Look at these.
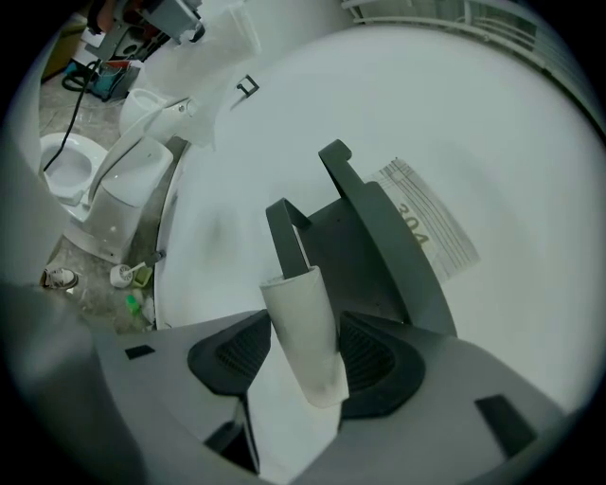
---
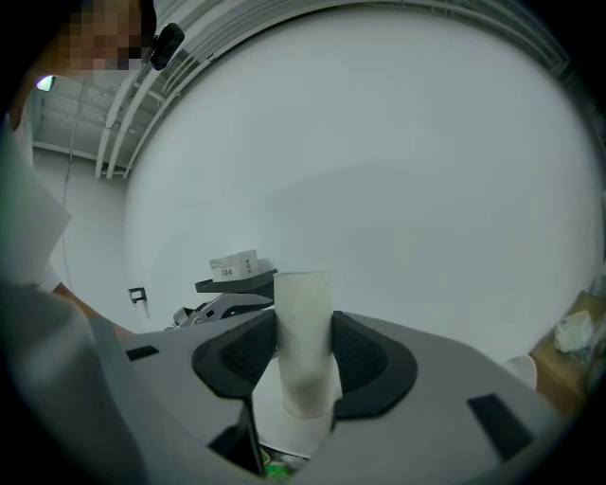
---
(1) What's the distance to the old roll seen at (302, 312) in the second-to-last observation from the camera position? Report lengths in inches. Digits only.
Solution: 3.4
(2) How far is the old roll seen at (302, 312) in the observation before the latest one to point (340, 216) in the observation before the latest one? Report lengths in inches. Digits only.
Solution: 5.3
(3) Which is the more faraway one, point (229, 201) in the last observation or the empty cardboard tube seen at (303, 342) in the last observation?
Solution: point (229, 201) in the last observation
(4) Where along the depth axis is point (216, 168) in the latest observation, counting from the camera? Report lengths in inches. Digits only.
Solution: 14.3
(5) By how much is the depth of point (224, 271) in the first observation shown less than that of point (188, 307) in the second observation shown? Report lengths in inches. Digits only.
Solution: 6.0
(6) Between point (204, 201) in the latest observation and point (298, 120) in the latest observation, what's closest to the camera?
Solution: point (298, 120) in the latest observation
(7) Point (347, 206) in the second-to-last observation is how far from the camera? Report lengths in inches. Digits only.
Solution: 7.1
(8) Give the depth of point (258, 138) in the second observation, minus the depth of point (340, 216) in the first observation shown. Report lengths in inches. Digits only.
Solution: 5.2
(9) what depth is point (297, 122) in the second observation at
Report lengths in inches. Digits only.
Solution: 10.9
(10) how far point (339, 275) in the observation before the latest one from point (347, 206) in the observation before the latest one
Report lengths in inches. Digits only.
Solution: 3.5
